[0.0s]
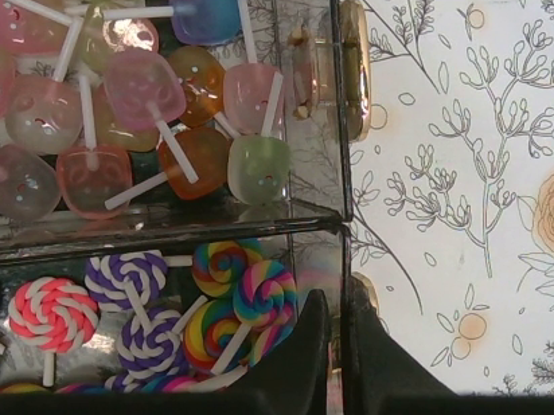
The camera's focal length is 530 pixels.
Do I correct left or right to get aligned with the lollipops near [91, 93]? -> left
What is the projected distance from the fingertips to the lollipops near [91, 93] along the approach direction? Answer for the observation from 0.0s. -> 0.039m
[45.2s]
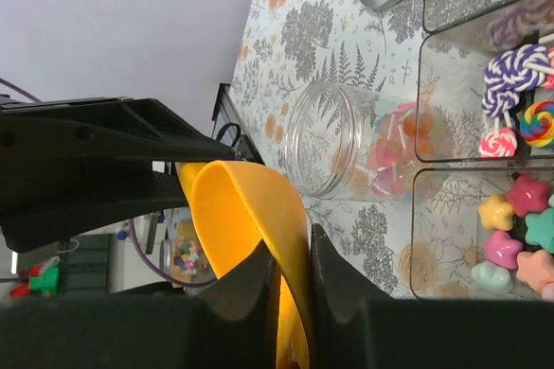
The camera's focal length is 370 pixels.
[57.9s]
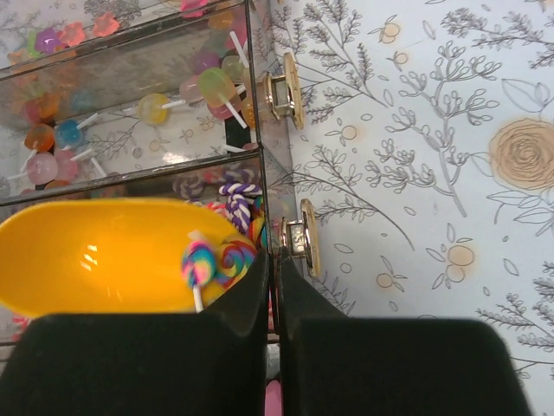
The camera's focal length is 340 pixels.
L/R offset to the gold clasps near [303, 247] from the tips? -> right by 0.013m
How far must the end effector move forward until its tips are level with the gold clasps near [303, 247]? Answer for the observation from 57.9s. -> 0.006m
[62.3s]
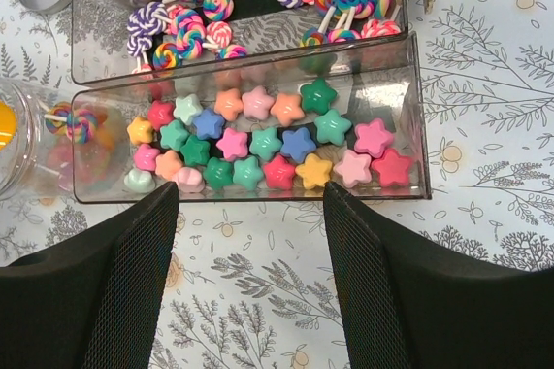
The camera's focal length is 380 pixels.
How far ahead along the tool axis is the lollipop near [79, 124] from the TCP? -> 0.114m
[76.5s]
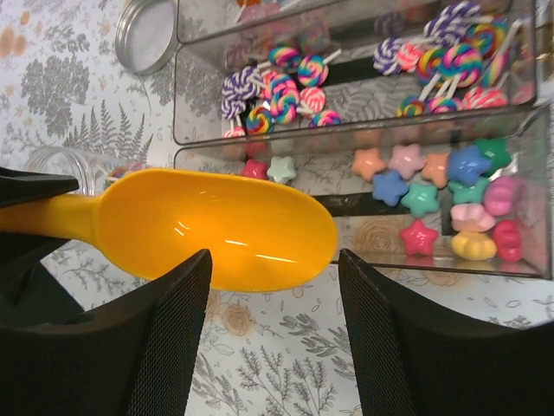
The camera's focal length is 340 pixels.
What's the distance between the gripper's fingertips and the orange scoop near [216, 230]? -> 0.047m
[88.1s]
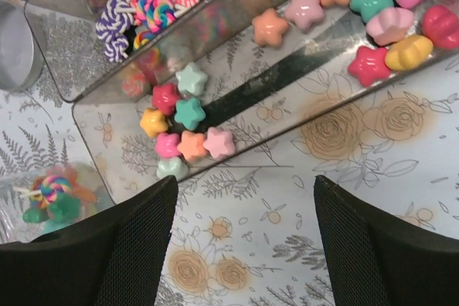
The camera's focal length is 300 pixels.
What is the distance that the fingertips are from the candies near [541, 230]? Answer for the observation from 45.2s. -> 0.143m
